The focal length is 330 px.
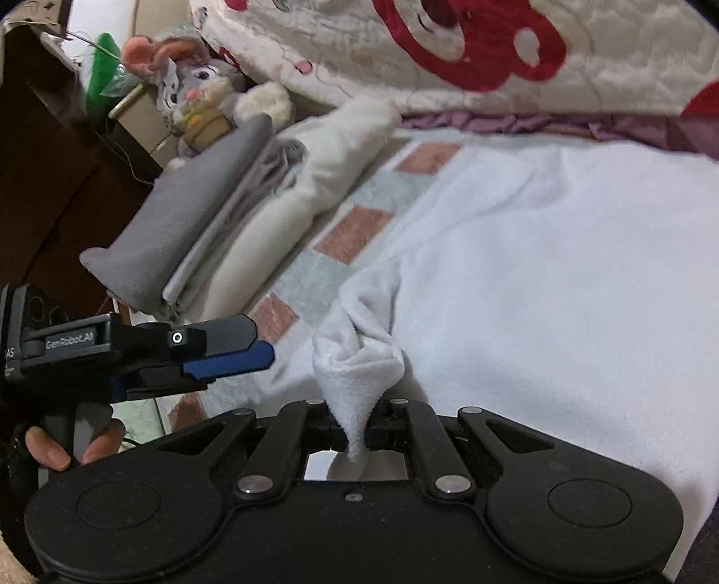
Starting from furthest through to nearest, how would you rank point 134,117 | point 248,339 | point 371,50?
1. point 134,117
2. point 371,50
3. point 248,339

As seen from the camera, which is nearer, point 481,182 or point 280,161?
point 481,182

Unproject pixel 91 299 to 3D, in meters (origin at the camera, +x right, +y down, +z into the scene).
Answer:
(-0.530, -0.020, 0.520)

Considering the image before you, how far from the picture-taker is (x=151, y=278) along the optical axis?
0.902 feet

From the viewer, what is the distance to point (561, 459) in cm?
5.8

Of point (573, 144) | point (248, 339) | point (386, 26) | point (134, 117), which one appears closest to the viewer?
point (248, 339)

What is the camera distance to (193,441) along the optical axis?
74 mm

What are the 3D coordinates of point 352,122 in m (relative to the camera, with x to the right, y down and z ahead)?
(-0.003, -0.227, 0.362)

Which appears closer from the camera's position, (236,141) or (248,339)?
(248,339)

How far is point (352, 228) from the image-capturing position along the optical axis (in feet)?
1.10

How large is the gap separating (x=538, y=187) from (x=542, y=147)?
7.3 cm

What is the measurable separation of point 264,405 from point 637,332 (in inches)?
10.39

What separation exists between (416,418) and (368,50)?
0.48 meters

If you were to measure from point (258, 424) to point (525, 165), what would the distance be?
0.30 m

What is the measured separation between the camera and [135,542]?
34 mm

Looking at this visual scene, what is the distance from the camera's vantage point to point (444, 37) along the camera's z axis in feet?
0.88

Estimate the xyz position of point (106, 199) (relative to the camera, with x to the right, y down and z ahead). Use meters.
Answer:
(-0.459, -0.203, 0.467)

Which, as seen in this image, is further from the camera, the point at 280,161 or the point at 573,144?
the point at 280,161

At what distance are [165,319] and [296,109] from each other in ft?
1.53

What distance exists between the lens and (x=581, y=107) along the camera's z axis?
22.5 cm

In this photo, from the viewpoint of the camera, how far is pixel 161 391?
0.19 m

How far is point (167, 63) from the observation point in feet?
1.51

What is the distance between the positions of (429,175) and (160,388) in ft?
1.02
